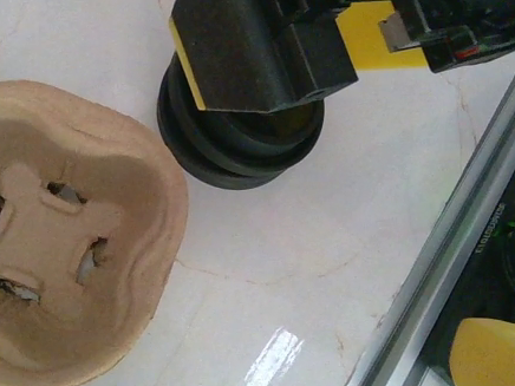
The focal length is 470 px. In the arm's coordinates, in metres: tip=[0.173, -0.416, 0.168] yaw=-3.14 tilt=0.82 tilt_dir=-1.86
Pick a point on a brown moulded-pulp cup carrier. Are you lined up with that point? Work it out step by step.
Brown moulded-pulp cup carrier: pixel (34, 208)
Spot straight below the gripper: (132, 337)
Offset right in the image ≈ -0.049 m
Offset up in the image ≈ 0.056 m
Image right, in the arm's axes = (cos(yaw), sin(yaw)) = (cos(-3.14), sin(-3.14)) = (-1.000, -0.002)
Image up, in the arm's axes = (-sin(yaw), cos(yaw)) = (0.002, -1.000)
Move = offset right × image right + offset up × image up = -0.049 × (-1.000, -0.002) + 0.056 × (0.002, -1.000) = (0.049, -0.056) m
Goal = tip + move = (0.173, -0.416) + (0.049, -0.056) = (0.222, -0.472) m
Length of the move = √(0.049² + (-0.056)²) = 0.074 m
Lined up (within 0.02 m)? 0.074 ≥ 0.02, so no
